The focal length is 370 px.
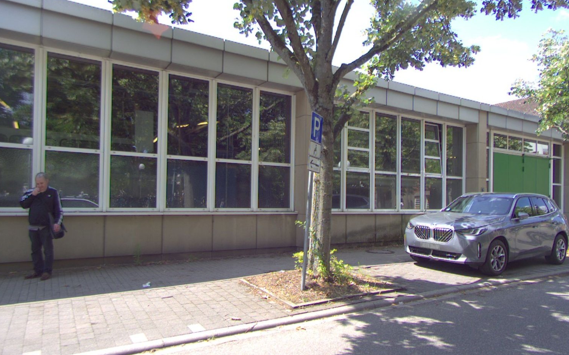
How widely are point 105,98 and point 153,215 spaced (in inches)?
99.8

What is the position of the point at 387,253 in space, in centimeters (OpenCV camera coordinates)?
(266, 191, 979)

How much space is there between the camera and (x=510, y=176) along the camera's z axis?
16.3 meters

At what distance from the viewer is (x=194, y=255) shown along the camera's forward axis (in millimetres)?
8494

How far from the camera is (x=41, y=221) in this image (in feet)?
19.9

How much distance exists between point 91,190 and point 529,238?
31.5ft

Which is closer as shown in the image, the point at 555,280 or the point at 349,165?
the point at 555,280

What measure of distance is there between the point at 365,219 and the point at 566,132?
24.2 ft

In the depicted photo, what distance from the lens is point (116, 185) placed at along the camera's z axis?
8774 millimetres

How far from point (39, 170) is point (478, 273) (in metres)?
8.78

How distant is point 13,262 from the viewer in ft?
21.7

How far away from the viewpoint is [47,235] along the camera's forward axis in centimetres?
614

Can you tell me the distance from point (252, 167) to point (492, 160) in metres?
11.0

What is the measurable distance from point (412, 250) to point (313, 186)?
3427 millimetres

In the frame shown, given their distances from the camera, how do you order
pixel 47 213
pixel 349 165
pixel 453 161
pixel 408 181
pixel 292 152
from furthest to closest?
pixel 453 161 → pixel 408 181 → pixel 349 165 → pixel 292 152 → pixel 47 213

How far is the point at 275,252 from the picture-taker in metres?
9.42

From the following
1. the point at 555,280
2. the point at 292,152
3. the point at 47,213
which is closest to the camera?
the point at 47,213

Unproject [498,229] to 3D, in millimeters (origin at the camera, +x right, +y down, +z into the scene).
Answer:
(4381, 1024, 7906)

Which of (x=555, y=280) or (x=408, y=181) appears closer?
(x=555, y=280)

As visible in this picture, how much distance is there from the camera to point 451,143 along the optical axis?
48.0 feet

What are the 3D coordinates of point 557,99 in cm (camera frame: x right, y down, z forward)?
(743, -206, 1072)

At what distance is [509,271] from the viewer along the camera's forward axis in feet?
25.9
